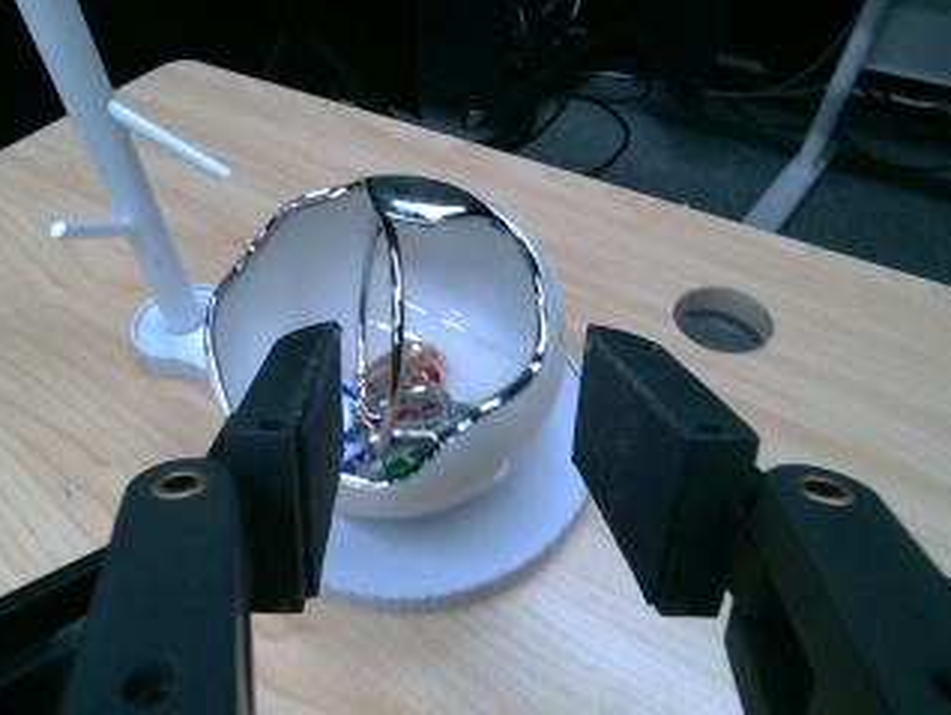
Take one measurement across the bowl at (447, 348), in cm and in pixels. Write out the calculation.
True size ≈ 13.5 cm
Edges: (270, 224), (519, 453)
Size in pixels = sqrt((519 - 270)^2 + (453 - 224)^2) = 338 px
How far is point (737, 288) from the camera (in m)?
0.358
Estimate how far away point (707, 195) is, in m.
1.491
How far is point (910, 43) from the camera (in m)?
1.250
